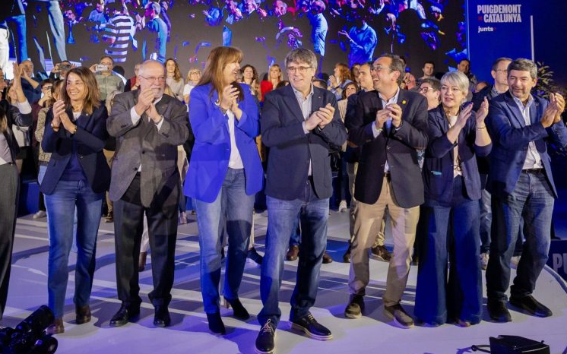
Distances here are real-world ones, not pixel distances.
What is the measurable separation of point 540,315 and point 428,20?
8.07 m

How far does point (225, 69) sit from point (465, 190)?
5.24 feet

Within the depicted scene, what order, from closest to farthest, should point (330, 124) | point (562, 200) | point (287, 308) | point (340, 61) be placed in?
1. point (330, 124)
2. point (287, 308)
3. point (562, 200)
4. point (340, 61)

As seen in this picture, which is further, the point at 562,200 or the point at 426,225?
the point at 562,200

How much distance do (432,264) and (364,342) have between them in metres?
0.63

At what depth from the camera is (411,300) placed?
13.8 ft

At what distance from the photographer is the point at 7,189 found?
3474mm

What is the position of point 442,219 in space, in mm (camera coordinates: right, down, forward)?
(948, 254, 3700)

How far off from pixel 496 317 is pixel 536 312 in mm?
295

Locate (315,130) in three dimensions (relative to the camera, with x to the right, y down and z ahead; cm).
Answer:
(18, -26, 339)

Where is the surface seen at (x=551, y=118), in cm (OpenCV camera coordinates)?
(157, -34, 364)

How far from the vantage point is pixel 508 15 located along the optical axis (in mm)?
10917

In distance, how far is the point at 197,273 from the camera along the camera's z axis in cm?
485

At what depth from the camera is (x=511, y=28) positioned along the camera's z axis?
1093cm

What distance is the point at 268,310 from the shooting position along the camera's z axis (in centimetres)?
337

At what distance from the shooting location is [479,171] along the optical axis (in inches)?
156

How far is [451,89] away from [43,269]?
11.4 ft

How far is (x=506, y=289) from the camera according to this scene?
3.94m

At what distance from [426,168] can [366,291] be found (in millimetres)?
1103

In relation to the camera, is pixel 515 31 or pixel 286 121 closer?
pixel 286 121

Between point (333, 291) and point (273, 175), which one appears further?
point (333, 291)

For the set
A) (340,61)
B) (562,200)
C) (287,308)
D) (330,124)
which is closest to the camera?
(330,124)

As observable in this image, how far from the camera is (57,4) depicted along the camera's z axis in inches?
386
